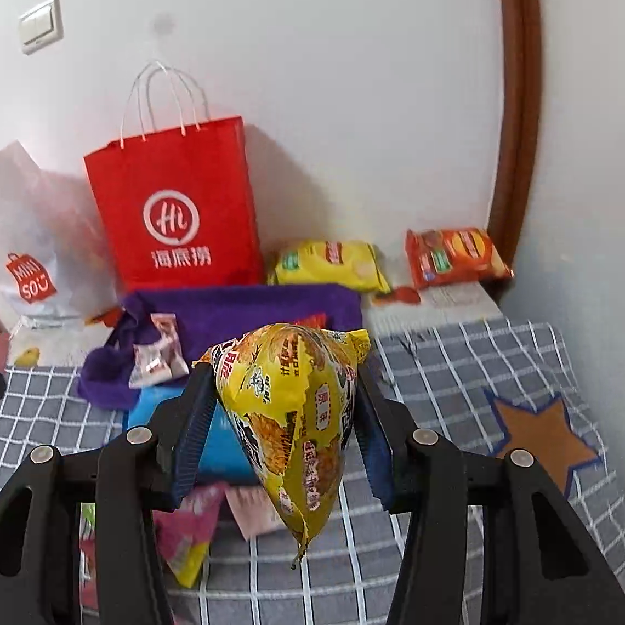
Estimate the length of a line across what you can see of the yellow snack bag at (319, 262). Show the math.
True span: about 16.4 cm
Opposite edges: (278, 259), (379, 268)
Span in pixels = sqrt((379 - 278)^2 + (268 - 259)^2) = 101 px
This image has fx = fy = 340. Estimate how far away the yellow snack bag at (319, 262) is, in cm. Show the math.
Depth = focal length * true span / span in pixels = 340 * 16.4 / 101 = 55.2 cm
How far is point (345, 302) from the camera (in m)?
0.465
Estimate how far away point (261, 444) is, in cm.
7.8
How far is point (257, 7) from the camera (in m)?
0.365
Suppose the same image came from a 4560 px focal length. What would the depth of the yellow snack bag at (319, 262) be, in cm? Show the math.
Depth = focal length * true span / span in pixels = 4560 * 16.4 / 101 = 740.4 cm
